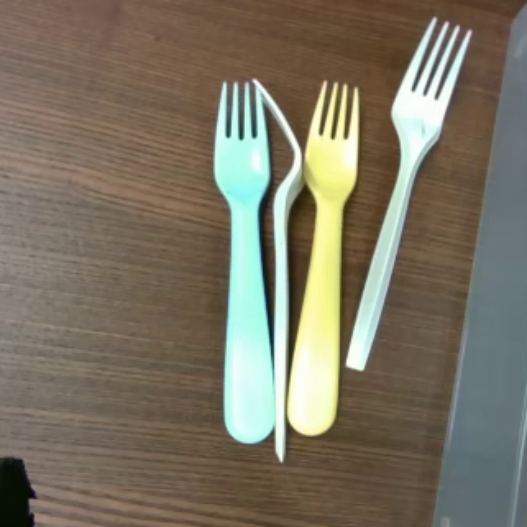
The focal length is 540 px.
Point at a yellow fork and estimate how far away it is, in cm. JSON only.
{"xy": [330, 153], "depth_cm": 24.9}
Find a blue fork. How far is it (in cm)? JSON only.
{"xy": [243, 155], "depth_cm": 24.1}
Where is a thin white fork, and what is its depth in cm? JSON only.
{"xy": [422, 99], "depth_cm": 26.1}
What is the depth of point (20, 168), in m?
0.231
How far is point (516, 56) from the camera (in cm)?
27.7
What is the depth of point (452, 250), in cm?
25.8
